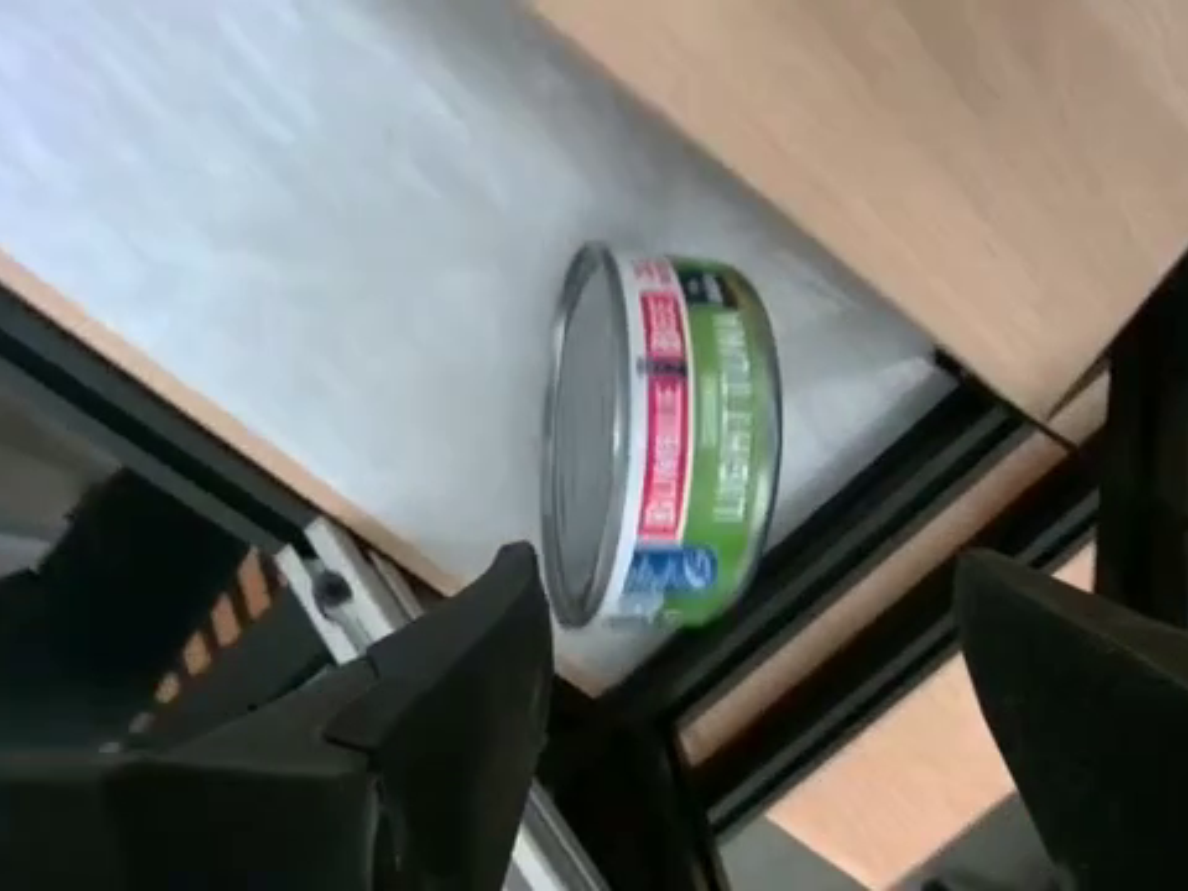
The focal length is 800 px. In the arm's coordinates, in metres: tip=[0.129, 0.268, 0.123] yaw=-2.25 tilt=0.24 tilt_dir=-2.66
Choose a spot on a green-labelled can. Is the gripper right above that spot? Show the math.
Green-labelled can: at (664, 399)
Spot straight below the gripper: (686, 420)
Offset right in the picture: about -0.004 m
Offset up in the picture: about 0.005 m
Picture right, in the arm's axes = (cos(yaw), sin(yaw)) = (cos(-2.25), sin(-2.25)) = (-0.628, -0.778)
Picture up, in the arm's axes = (-sin(yaw), cos(yaw)) = (0.778, -0.628)
Move = offset right * picture right + offset up * picture up = -0.004 * (-0.628, -0.778) + 0.005 * (0.778, -0.628) = (0.006, 0.000) m
New position = tip + move = (0.129, 0.268) + (0.006, 0.000) = (0.135, 0.268) m
Length of the move = sqrt(0.006^2 + 0.000^2) = 0.006 m
Lined up (within 0.02 m)? 0.006 < 0.02, so yes
